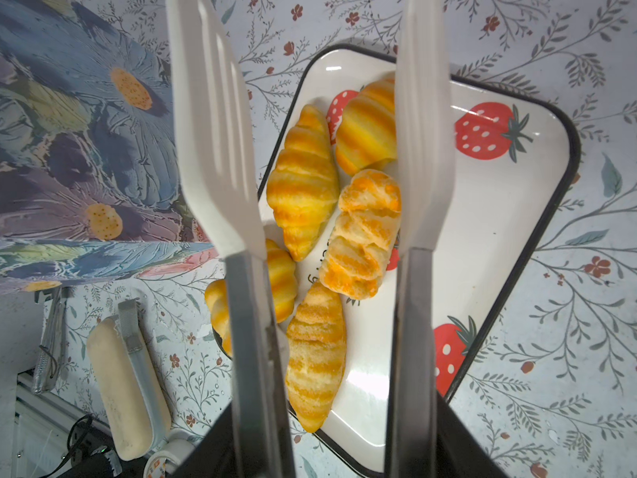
In this picture, how far from the camera is the strawberry tray at (497,198), in inches? Return JSON. Answer: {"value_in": 8.7}
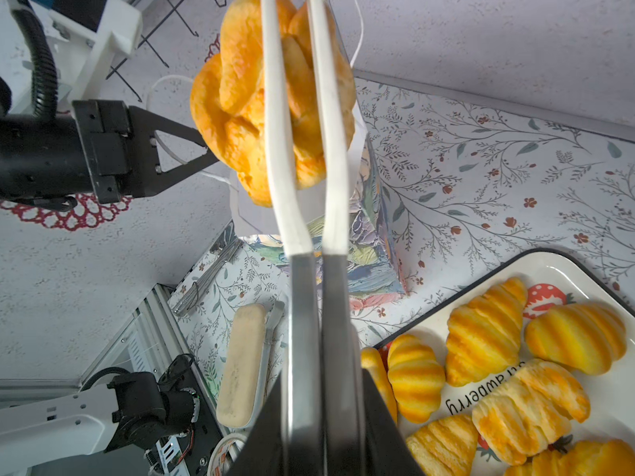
In this picture, how far from the camera is point (435,160), in inches? Return JSON. Answer: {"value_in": 19.1}
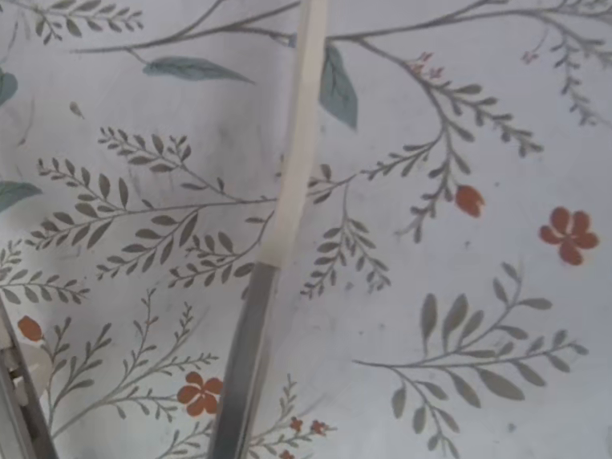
In this picture, how far from the camera is point (175,169), in inches? Return JSON. Answer: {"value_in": 7.6}
